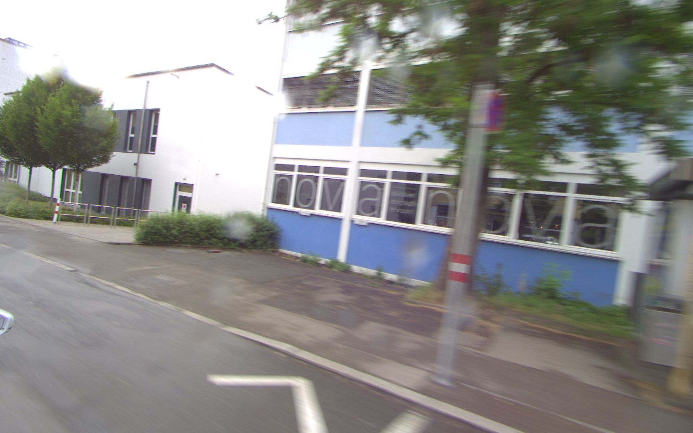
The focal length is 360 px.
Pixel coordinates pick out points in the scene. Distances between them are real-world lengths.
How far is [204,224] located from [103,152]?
9968 millimetres

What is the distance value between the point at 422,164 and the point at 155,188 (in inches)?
669

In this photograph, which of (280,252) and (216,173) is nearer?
(280,252)

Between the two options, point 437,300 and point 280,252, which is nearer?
point 437,300

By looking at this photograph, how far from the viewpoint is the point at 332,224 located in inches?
523

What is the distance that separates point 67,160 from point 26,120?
2976mm

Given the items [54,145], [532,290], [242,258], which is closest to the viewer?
[532,290]

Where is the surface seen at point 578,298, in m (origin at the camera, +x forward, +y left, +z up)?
(8.22, -5.33, -1.61)

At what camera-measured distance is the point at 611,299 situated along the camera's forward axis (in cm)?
893

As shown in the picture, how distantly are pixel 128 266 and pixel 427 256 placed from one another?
817 cm

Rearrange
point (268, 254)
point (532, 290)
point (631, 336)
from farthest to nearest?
point (268, 254), point (532, 290), point (631, 336)

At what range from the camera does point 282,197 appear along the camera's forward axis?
50.0 feet

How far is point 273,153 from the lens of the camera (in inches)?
586

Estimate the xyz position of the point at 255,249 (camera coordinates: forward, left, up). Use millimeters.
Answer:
(13478, 3520, -868)

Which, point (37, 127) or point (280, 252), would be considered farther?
point (37, 127)

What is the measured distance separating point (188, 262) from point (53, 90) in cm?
1686

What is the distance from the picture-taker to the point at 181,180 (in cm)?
2005

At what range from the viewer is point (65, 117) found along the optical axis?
54.2 ft

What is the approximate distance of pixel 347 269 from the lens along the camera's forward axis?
486 inches

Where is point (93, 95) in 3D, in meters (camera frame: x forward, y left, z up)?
(17.82, 12.73, 6.29)

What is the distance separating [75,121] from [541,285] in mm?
20002

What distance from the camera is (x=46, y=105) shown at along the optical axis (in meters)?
16.7

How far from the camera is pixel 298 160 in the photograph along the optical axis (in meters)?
14.2
